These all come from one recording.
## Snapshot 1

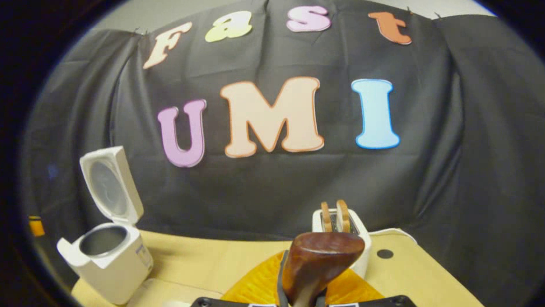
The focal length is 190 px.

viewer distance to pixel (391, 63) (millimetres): 598
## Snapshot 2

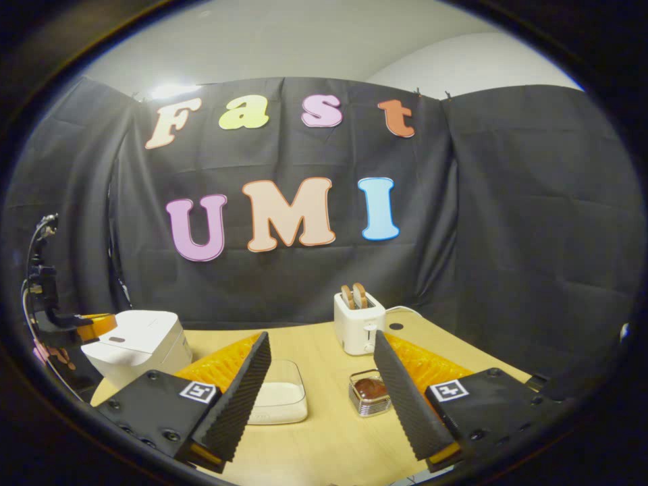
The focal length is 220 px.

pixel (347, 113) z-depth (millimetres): 915
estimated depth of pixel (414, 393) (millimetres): 63
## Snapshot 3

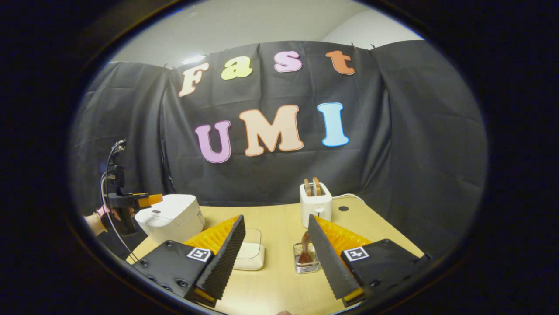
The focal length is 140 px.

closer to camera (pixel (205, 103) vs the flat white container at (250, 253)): flat white container at (250, 253)
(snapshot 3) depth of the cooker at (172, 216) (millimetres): 353
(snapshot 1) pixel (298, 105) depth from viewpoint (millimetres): 659
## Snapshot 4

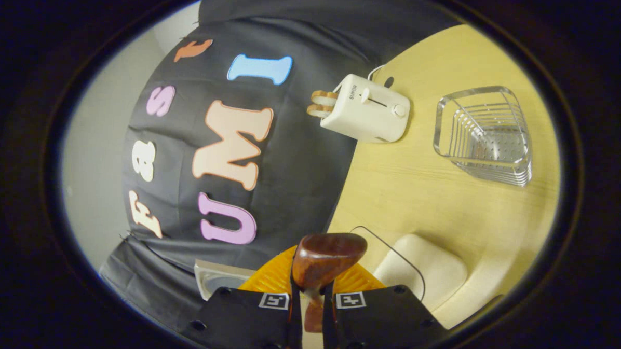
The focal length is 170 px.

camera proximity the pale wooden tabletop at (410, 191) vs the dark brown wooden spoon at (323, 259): dark brown wooden spoon
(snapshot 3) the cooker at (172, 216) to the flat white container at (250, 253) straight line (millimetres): 320
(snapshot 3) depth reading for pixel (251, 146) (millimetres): 849
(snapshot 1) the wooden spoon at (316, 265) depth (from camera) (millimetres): 60
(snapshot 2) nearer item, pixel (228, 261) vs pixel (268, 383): pixel (268, 383)
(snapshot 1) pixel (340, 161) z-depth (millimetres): 632
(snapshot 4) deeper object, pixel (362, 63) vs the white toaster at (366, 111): pixel (362, 63)
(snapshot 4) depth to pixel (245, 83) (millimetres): 588
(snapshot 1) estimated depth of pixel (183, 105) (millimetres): 712
